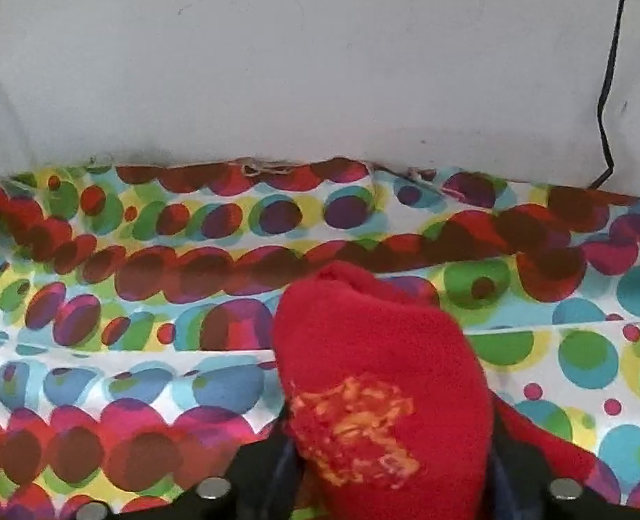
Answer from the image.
### Less than 40 cm between the lens and the spot at <383, 254>? (Y/N)
Y.

### Less than 5.6 cm between the lens and the spot at <73, 425>? (Y/N)
N.

### Less than 20 cm between the lens and the spot at <549, 60>? (Y/N)
Y.

### Less than 4 cm between the lens and the spot at <438, 441>? (Y/N)
N.

### Less than 12 cm between the lens and the spot at <489, 490>? (Y/N)
Y.

### Less than 40 cm between the lens and the spot at <291, 3>? (Y/N)
Y.

### Give me the range from the camera to the spot at <445, 155>. Report lengths in cm. No need to be exact. Use a full sentence.
Measured from the camera, the spot at <445, 155> is 20 cm away.

